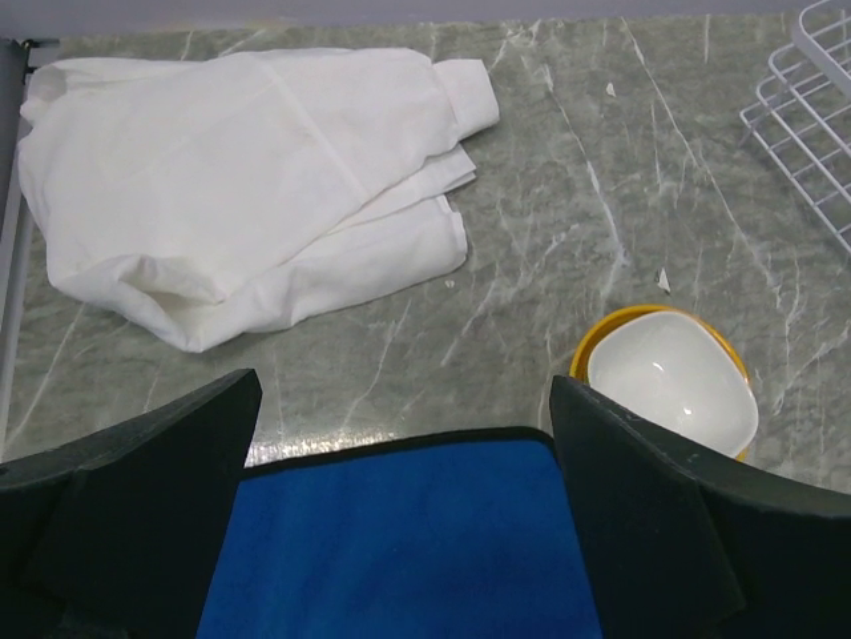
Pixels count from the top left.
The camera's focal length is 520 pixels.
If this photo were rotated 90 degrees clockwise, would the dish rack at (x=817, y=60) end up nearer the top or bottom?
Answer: bottom
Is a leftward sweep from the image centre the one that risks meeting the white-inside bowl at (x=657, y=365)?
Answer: no
